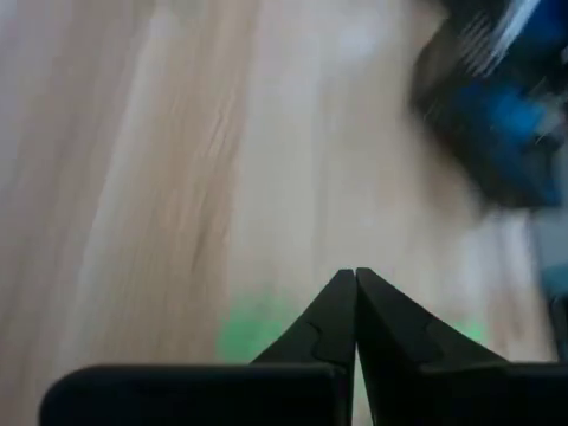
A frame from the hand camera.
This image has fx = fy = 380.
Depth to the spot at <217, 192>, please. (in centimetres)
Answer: approx. 15 centimetres
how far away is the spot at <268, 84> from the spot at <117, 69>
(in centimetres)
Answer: approx. 7 centimetres
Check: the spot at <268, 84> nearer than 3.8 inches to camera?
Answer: no
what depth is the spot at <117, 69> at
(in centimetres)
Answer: approx. 14 centimetres
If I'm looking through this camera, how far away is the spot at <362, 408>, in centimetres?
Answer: approx. 16 centimetres
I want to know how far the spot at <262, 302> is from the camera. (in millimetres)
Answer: approx. 143 millimetres
